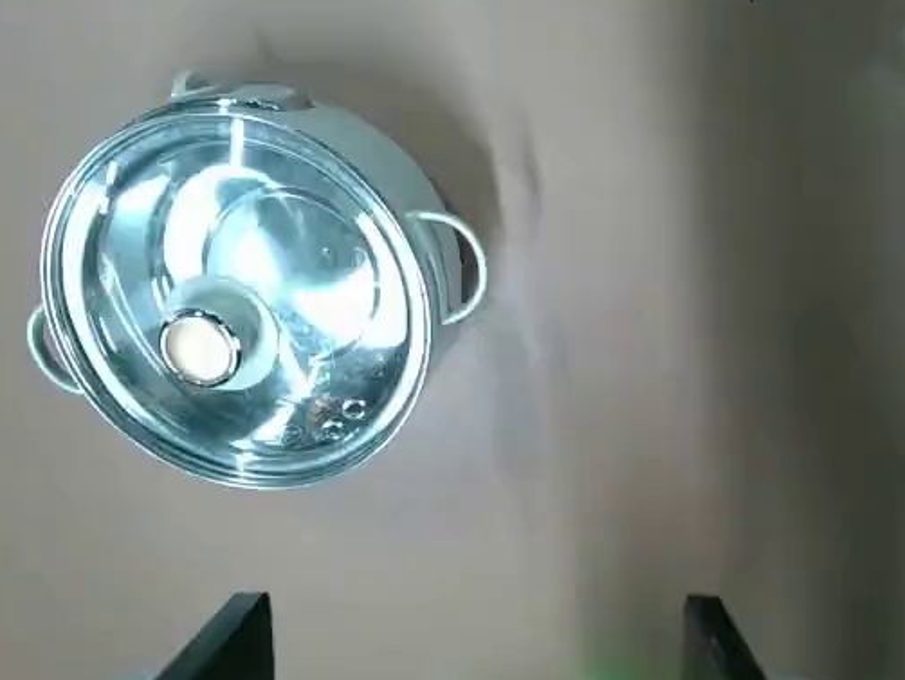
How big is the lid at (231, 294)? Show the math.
Actual size: about 23.1 cm
Edges: (82, 166), (391, 432)
Apparent size = sqrt((391 - 82)^2 + (432 - 166)^2) = 408 px
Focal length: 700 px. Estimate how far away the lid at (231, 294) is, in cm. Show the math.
Distance from the camera = focal length * actual size / apparent size = 700 * 23.1 / 408 = 39.6 cm
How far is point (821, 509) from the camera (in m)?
0.61
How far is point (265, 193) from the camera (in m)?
0.44
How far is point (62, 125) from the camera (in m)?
0.52
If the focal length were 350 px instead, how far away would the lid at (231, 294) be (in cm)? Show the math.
Distance from the camera = focal length * actual size / apparent size = 350 * 23.1 / 408 = 19.8 cm
